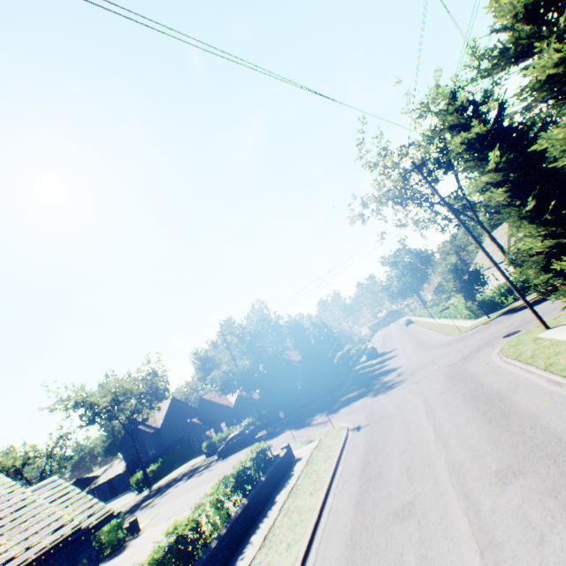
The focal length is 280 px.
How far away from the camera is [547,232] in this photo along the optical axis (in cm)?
1221

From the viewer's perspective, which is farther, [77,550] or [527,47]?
[77,550]

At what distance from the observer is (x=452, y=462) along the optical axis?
8.30 meters

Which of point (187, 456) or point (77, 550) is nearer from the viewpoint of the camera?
point (77, 550)

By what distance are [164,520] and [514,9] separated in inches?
1182

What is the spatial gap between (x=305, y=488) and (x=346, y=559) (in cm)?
513

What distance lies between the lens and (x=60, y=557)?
27.9ft

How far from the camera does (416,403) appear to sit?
47.8 ft

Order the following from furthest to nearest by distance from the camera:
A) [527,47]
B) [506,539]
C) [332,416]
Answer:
[332,416]
[527,47]
[506,539]

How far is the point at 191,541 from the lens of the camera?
9.58 metres

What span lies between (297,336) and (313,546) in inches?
1099

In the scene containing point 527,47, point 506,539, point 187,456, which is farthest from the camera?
point 187,456

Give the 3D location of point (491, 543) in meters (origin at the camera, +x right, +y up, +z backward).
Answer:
(3.90, -4.88, -5.30)

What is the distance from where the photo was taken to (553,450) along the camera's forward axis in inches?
262

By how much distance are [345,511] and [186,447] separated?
49.9 meters

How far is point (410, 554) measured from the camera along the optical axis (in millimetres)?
6027

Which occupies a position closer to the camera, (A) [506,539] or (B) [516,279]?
(A) [506,539]

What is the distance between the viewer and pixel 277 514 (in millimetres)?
10859

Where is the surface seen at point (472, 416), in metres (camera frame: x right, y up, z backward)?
(6.82, -4.82, -10.17)

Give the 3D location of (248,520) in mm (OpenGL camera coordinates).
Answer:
(-1384, -9407, -11211)

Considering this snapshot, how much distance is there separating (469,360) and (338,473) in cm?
1056

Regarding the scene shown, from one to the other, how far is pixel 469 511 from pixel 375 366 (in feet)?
97.0

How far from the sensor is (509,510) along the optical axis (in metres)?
5.75
